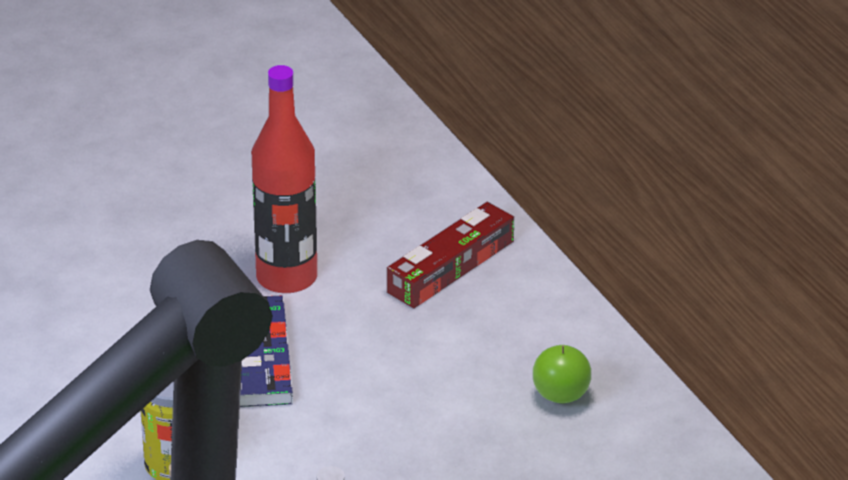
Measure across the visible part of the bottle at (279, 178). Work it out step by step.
True size ≈ 7.5 cm
Endpoints: (252, 180), (315, 177)
Apparent size = √((315 − 252)² + (180 − 177)²) = 63 px
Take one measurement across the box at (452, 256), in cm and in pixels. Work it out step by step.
True size ≈ 5.9 cm
Endpoints: (437, 234), (464, 274)
Apparent size = √((464 − 437)² + (274 − 234)²) = 48 px
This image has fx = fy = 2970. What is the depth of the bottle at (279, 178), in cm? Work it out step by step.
Distance from the camera = focal length × true size ÷ apparent size = 2970 × 7.5 ÷ 63 = 353.6 cm
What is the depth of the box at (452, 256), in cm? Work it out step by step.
Distance from the camera = focal length × true size ÷ apparent size = 2970 × 5.9 ÷ 48 = 365.1 cm
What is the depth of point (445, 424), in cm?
343.0
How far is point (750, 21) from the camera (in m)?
5.588
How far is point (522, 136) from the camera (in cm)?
529.4
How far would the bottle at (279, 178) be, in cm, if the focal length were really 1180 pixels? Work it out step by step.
Distance from the camera = focal length × true size ÷ apparent size = 1180 × 7.5 ÷ 63 = 140.5 cm
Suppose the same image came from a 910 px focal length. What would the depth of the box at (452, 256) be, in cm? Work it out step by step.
Distance from the camera = focal length × true size ÷ apparent size = 910 × 5.9 ÷ 48 = 111.9 cm
